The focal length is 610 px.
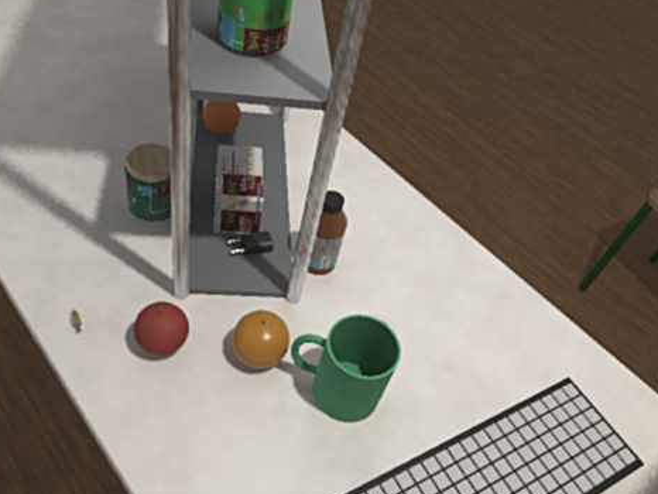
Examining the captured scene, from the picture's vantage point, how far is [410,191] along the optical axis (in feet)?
3.358

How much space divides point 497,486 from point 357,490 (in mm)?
160

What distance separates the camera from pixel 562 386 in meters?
0.800

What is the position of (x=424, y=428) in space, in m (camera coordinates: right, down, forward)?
(0.115, 0.219, 0.738)

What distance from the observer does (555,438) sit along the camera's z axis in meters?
0.746

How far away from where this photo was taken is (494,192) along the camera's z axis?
248.0 cm

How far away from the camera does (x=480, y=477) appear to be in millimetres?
692

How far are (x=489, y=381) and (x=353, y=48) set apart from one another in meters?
0.473

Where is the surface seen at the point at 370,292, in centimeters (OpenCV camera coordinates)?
(5.8, 6.5, 86.3)

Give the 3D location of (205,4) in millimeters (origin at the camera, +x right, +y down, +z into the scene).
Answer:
(-139, -271, 679)

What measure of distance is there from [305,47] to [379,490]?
48.5 centimetres

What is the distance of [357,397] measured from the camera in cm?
67.8

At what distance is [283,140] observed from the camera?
103.8 cm

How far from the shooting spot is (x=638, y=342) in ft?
6.848

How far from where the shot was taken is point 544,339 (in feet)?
2.834
